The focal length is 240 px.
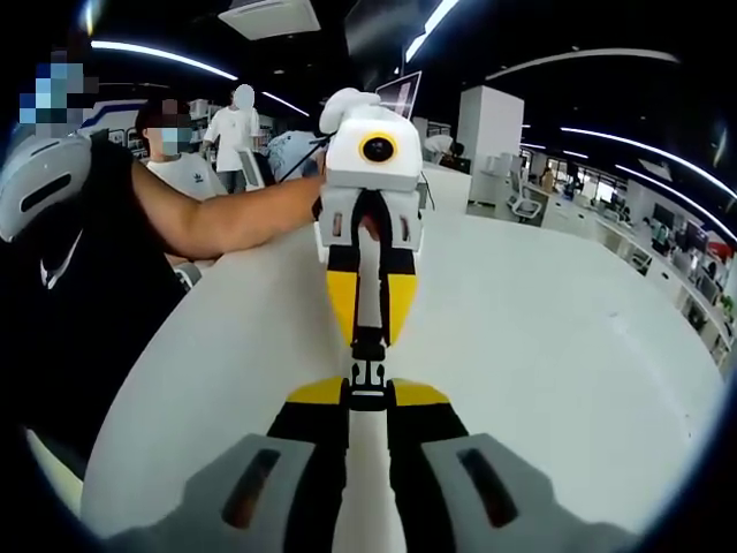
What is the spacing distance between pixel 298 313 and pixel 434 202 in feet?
6.365

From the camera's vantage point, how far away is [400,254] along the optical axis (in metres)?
0.181

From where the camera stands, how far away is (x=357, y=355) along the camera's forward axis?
0.442 feet

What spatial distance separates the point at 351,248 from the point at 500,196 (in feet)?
12.802

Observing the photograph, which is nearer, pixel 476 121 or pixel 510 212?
pixel 510 212

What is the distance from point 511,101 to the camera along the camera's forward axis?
321.3 cm

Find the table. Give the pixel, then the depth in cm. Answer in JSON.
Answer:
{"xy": [554, 333], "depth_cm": 20.9}

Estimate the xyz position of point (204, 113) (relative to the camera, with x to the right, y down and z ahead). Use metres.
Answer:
(-3.359, -3.370, 3.347)

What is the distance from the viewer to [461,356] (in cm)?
18.6

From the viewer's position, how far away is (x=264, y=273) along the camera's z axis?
27.9 cm

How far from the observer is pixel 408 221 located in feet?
0.626

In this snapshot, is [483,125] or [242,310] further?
[483,125]

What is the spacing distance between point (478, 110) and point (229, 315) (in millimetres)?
5085

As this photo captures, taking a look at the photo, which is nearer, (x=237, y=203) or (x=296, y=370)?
(x=296, y=370)

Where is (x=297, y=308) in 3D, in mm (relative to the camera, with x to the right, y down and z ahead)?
(-67, 30, 229)

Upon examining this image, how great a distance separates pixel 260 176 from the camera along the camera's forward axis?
131.9 centimetres

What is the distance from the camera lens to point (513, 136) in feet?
11.702

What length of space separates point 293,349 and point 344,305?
0.215 feet
